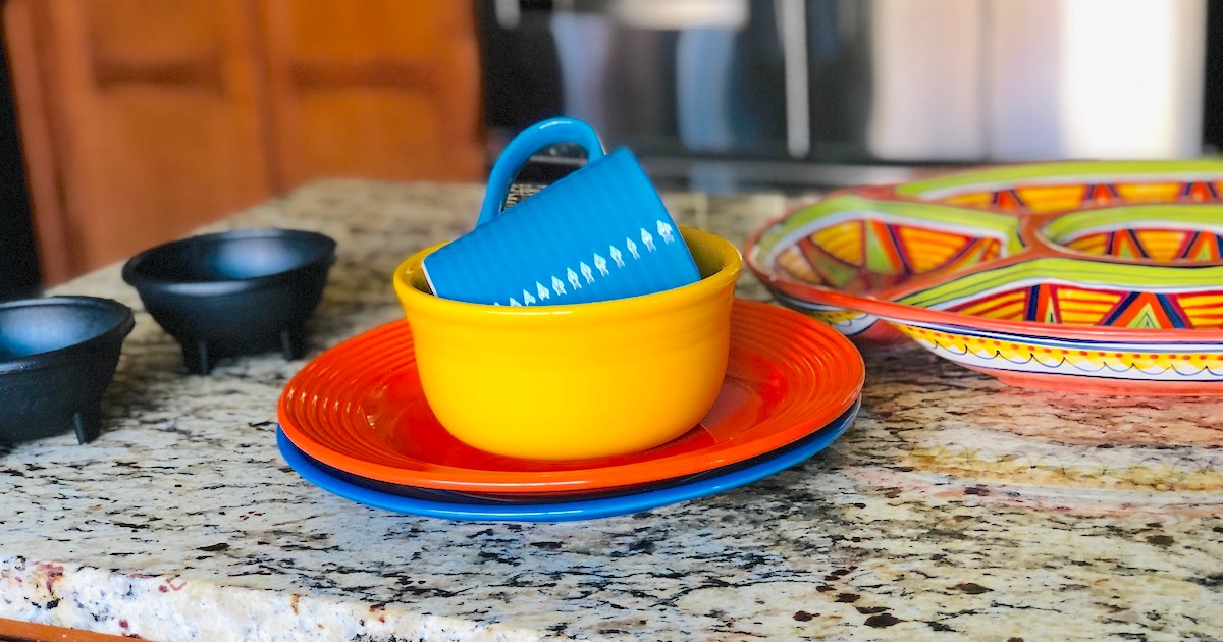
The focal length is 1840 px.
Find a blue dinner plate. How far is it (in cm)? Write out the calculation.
Location: (565, 507)
Opposite edges: (306, 478), (849, 424)
Apparent size = sqrt((849 - 306)**2 + (478 - 424)**2) = 546 px
True size ~ 23.4 cm
Depth = focal length * true size / apparent size = 1840 * 23.4 / 546 = 78.9 cm
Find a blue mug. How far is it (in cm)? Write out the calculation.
Location: (564, 233)
Opposite edges: (424, 258), (669, 214)
Apparent size = sqrt((669 - 424)**2 + (258 - 214)**2) = 249 px
True size ~ 11.3 cm
Depth = focal length * true size / apparent size = 1840 * 11.3 / 249 = 83.5 cm
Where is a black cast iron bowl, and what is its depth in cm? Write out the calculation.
Location: (233, 289)
Opposite edges: (141, 300), (324, 282)
Apparent size = sqrt((324 - 141)**2 + (300 - 282)**2) = 184 px
True size ~ 10.4 cm
Depth = focal length * true size / apparent size = 1840 * 10.4 / 184 = 104.0 cm
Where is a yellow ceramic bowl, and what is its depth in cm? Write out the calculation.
Location: (575, 362)
Opposite edges: (421, 377), (729, 348)
Apparent size = sqrt((729 - 421)**2 + (377 - 348)**2) = 309 px
True size ~ 13.9 cm
Depth = focal length * true size / apparent size = 1840 * 13.9 / 309 = 82.8 cm
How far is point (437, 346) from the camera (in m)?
0.840
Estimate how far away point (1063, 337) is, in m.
0.896
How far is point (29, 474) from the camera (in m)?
0.909
